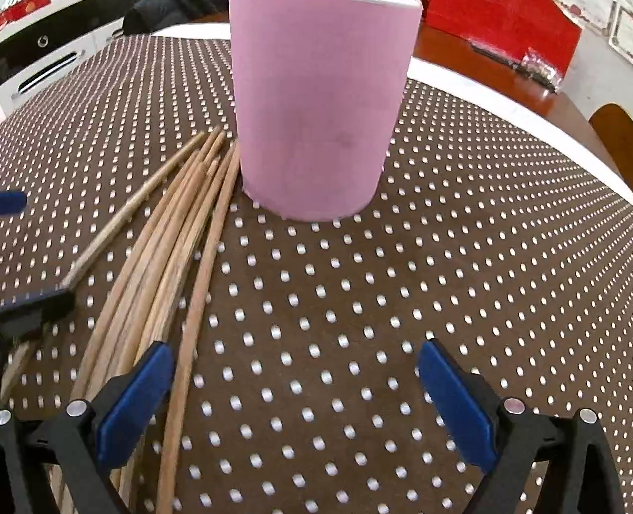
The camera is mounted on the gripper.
For this image, determine the depth of the loose chopsticks seen at (175,269).
a. 4.3 centimeters b. 12.7 centimeters c. 7.4 centimeters d. 21.9 centimeters
Answer:
b
Which is the more distant of point (48,363) and point (433,201)?
a. point (48,363) b. point (433,201)
Answer:
b
Is point (302,3) or is the pink cup seen at (318,100) the farther one from the camera?
a. the pink cup seen at (318,100) b. point (302,3)
Answer:
a
is point (498,101) more distant from the lens than point (208,403)
a. Yes b. No
Answer:
a
Estimate how far from the lens point (231,470) is.
a. 5.1 centimeters b. 3.0 centimeters c. 1.8 centimeters d. 8.7 centimeters
Answer:
d
